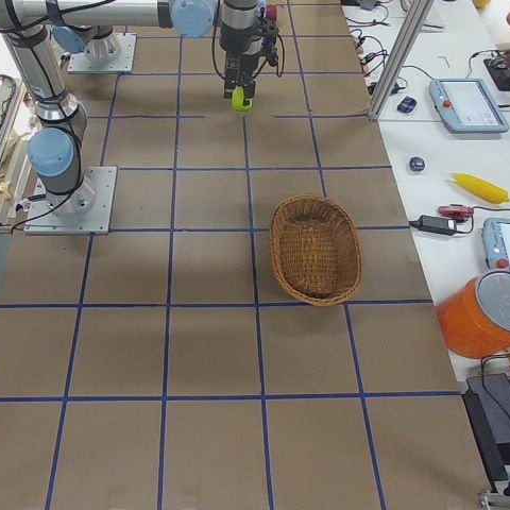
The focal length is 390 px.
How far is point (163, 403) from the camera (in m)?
0.94
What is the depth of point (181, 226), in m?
1.19
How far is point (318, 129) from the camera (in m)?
1.39
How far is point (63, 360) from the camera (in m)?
0.99
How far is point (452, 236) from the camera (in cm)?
125.9
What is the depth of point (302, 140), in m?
1.35
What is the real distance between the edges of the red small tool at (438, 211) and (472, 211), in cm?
10.0
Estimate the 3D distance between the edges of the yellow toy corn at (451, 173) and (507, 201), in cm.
19.0
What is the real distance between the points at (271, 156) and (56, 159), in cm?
68.5
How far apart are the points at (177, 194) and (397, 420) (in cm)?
85.4
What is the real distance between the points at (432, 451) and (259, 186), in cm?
83.2
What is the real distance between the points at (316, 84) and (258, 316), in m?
0.97
